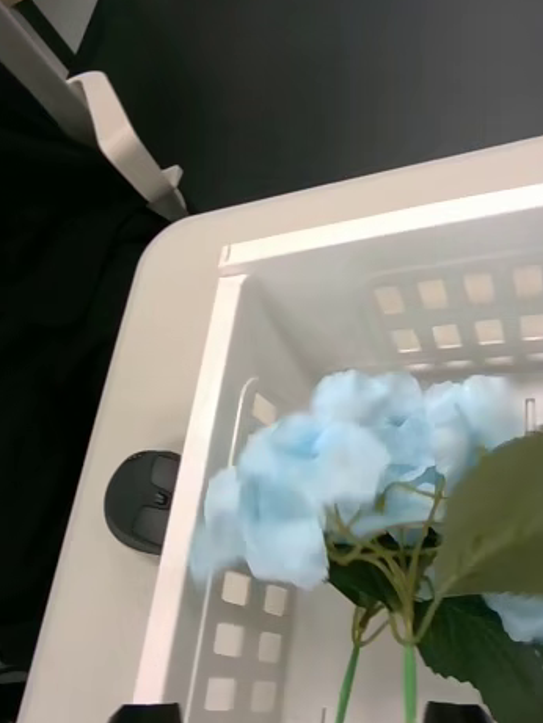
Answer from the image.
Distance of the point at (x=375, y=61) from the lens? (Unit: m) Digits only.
1.662
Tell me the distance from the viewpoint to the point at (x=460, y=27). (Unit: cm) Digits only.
157.1
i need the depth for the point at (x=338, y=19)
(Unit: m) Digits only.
1.820
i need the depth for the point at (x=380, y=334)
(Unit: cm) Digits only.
37.7
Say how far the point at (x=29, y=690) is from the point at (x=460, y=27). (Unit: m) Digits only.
1.692
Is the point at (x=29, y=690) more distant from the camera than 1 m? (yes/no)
no
